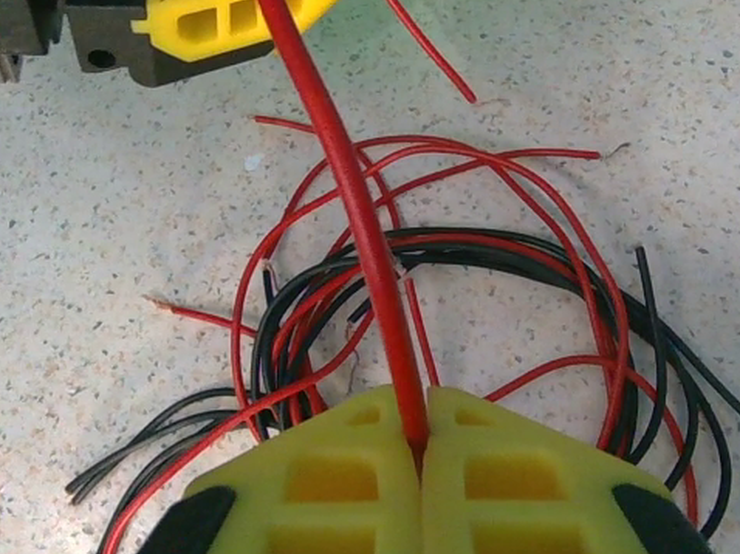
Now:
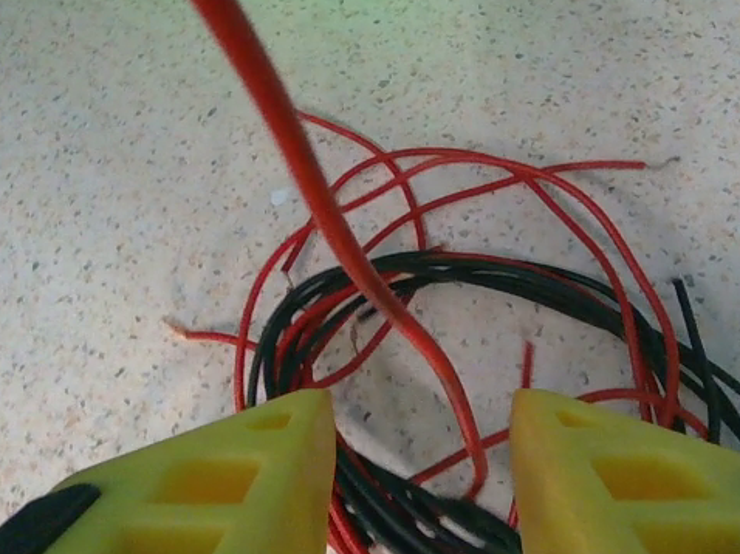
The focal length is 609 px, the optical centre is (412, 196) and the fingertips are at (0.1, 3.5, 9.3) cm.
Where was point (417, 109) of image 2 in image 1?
[385, 82]
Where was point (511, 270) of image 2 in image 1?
[475, 246]
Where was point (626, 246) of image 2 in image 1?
[575, 217]
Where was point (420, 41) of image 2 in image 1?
[390, 17]
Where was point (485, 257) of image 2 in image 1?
[451, 234]
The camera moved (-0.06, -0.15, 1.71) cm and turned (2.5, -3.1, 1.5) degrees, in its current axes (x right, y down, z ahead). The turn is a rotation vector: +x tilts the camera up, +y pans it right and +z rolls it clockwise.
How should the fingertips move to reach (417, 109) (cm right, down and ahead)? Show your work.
Match in image 1: (385, 82)
Lens distortion: small
With the camera's turn undone = (385, 82) rotated by (-2.5, 3.1, -1.5) degrees = (415, 110)
Disparity in x = 415 − 417 = -2 px, too small to triangulate
Estimated depth ≈ 27.1 cm
Right of the camera = (x − centre x) × depth / focal length = (417 − 412) × 27.1 / 609 = 0.2 cm
Down from the camera = (y − centre y) × depth / focal length = (109 − 196) × 27.1 / 609 = -3.9 cm
From the fingertips = (right, down, depth) − fingertips = (0.2, -3.9, 27.1) − (0.1, 3.5, 9.3) = (0.1, -7.4, 17.8) cm
Would the fingertips close on that exact spot? no
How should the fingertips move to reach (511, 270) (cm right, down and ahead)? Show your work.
Match in image 1: (475, 246)
Lens distortion: small
With the camera's turn undone = (475, 246) rotated by (-2.5, 3.1, -1.5) degrees = (511, 271)
Disparity in y = 271 − 270 = 1 px, too small to triangulate
Estimated depth ≈ 21.4 cm
Right of the camera = (x − centre x) × depth / focal length = (511 − 412) × 21.4 / 609 = 3.5 cm
Down from the camera = (y − centre y) × depth / focal length = (270 − 196) × 21.4 / 609 = 2.6 cm
From the fingertips = (right, down, depth) − fingertips = (3.5, 2.6, 21.4) − (0.1, 3.5, 9.3) = (3.4, -0.9, 12.1) cm
Would the fingertips close on that exact spot? no
